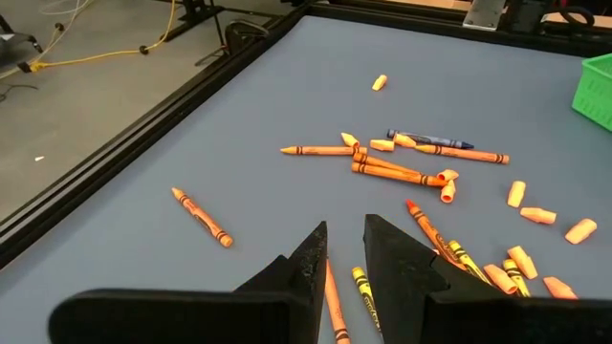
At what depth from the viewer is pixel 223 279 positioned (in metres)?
0.248

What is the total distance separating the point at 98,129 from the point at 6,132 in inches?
21.96

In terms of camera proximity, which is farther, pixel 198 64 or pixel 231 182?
pixel 198 64

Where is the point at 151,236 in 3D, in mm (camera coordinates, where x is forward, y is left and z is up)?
(278, 142, -55)

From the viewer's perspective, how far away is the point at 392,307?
0.076 metres

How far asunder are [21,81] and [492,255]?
300.9cm

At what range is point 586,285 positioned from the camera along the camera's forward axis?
9.09 inches

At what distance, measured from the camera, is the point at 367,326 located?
0.717 ft

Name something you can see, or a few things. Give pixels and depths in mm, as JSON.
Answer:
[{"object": "orange crayon", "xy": [334, 304], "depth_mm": 223}]

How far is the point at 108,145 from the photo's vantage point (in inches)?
13.75

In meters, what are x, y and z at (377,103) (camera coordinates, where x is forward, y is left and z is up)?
(0.397, -0.088, 0.092)

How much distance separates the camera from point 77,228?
0.288 metres

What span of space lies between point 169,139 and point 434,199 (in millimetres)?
302

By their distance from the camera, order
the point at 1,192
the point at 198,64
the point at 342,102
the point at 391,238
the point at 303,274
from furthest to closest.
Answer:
the point at 198,64
the point at 1,192
the point at 342,102
the point at 391,238
the point at 303,274

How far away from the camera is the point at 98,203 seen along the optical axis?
308mm

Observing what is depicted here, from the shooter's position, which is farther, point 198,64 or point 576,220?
point 198,64

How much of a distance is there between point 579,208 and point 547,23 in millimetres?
362

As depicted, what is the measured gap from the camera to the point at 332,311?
22.1 centimetres
